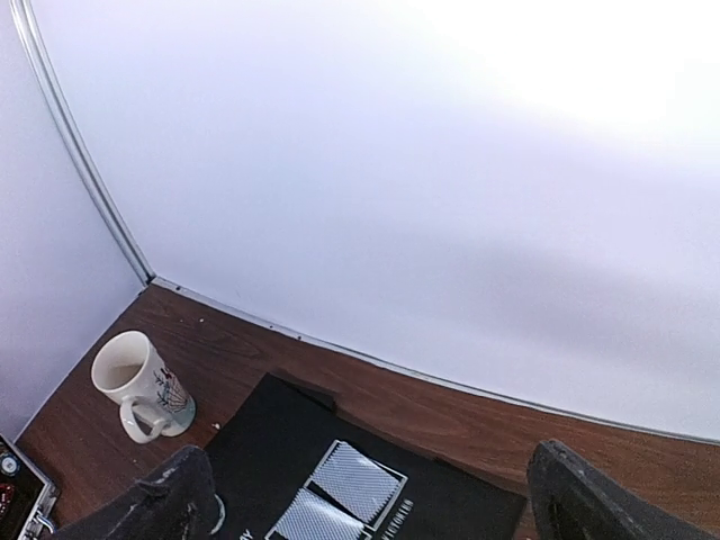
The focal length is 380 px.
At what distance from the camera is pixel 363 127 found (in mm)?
302

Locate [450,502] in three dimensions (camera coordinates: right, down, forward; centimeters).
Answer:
(9.1, 25.0, 34.7)

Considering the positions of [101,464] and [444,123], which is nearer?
[444,123]

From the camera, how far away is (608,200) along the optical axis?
24.0 cm

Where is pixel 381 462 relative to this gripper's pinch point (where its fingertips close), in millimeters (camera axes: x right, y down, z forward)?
(17, 165, 299)

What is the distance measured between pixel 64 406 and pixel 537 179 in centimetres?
76.1

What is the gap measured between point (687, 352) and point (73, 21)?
0.85 metres

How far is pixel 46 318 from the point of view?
553 mm

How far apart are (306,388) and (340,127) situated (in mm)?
330

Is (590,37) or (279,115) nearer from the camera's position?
(590,37)

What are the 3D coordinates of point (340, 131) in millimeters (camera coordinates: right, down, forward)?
(-21, -117, 314)

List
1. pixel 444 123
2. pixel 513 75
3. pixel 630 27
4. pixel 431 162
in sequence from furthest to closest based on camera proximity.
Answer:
pixel 431 162
pixel 444 123
pixel 513 75
pixel 630 27

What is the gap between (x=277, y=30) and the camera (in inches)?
10.69

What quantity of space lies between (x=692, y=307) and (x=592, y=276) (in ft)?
0.34

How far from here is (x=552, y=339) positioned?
0.35 meters

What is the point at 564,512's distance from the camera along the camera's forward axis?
7.2 cm

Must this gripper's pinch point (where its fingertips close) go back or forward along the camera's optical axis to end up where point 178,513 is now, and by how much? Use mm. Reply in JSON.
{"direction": "back", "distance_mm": 20}

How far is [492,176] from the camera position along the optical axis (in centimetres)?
27.7

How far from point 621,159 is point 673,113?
52 mm

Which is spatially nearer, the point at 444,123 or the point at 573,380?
the point at 444,123

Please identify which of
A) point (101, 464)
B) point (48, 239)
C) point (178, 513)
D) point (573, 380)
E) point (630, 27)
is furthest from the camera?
point (48, 239)

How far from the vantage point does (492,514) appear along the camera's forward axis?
32.8cm

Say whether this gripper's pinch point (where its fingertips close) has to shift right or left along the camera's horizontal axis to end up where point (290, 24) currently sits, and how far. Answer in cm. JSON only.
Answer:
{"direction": "left", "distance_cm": 6.2}

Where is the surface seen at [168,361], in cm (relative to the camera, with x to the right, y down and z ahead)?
(-32.0, 15.3, 55.2)

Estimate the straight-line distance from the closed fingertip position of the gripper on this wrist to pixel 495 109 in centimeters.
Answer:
24.1

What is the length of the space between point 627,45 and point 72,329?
2.992ft

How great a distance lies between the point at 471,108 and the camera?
250 mm
